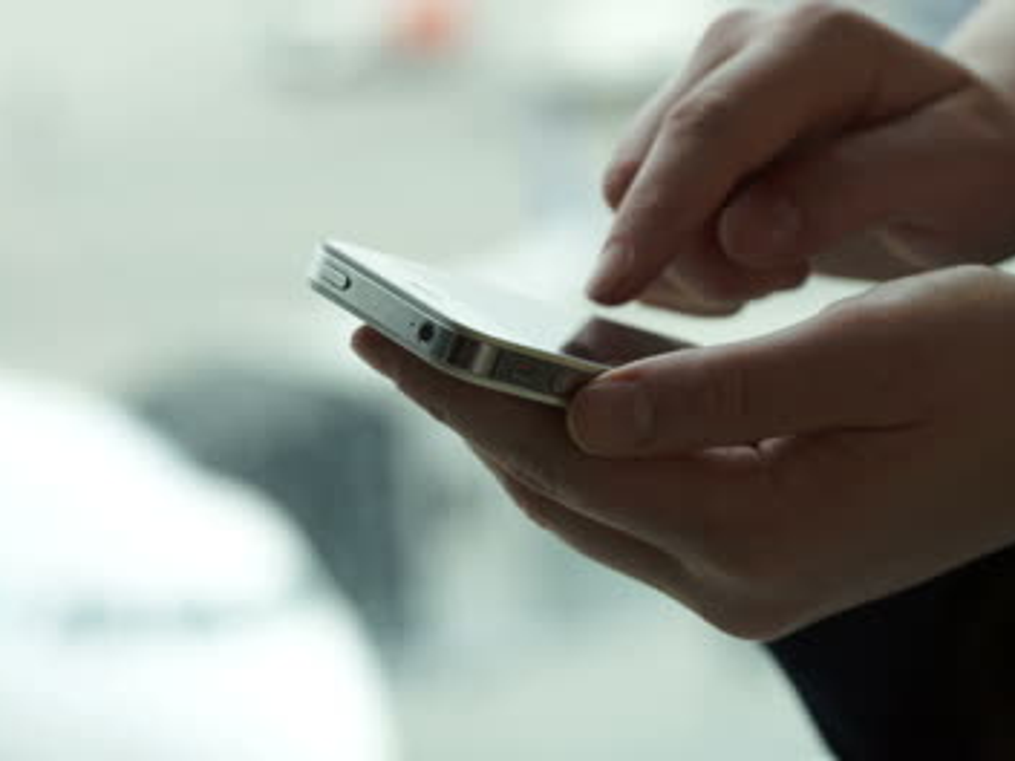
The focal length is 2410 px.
Q: Depth reading at the smartphone at (480, 324)? In centimetres, please.
A: Around 53.9 centimetres.
